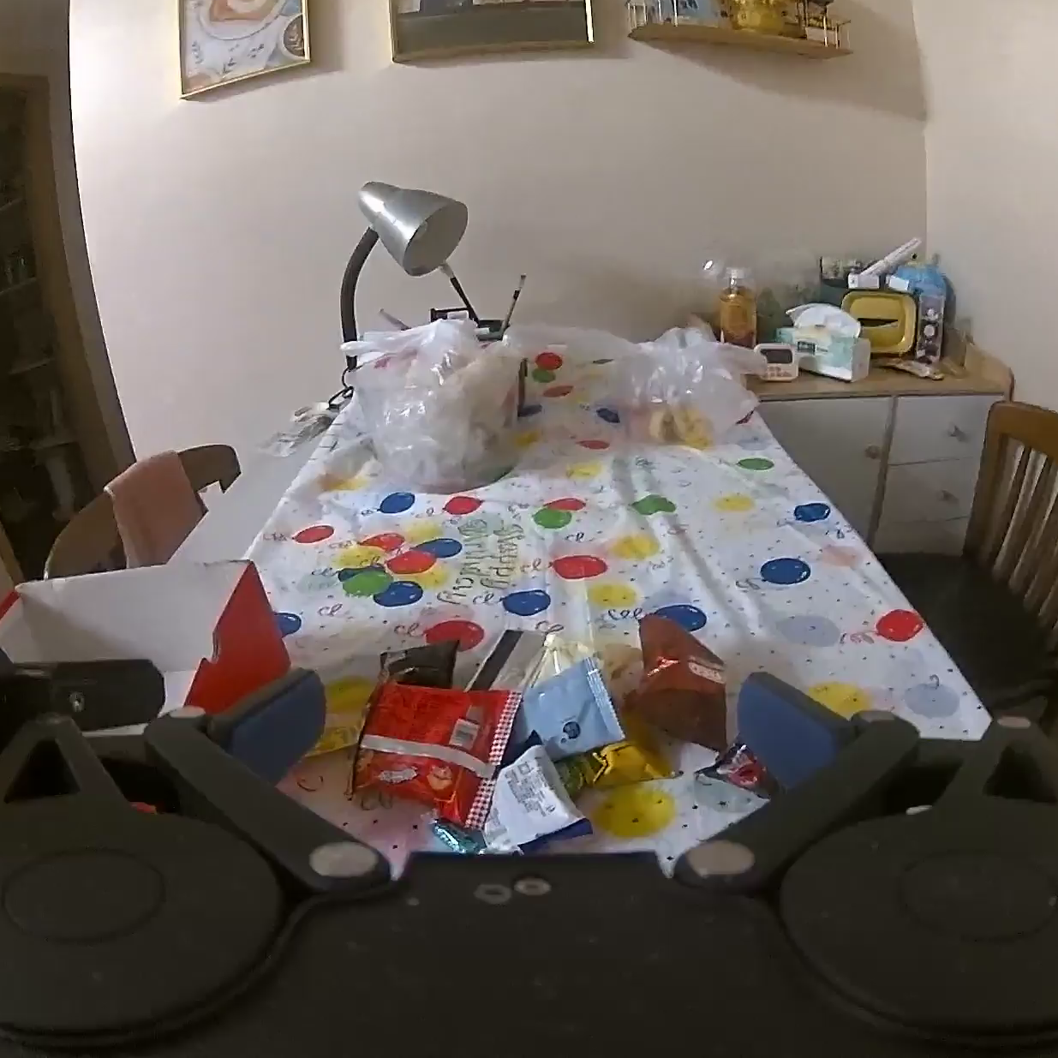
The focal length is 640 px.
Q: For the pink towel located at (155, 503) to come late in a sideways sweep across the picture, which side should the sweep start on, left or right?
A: right
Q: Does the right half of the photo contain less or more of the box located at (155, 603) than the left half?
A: less
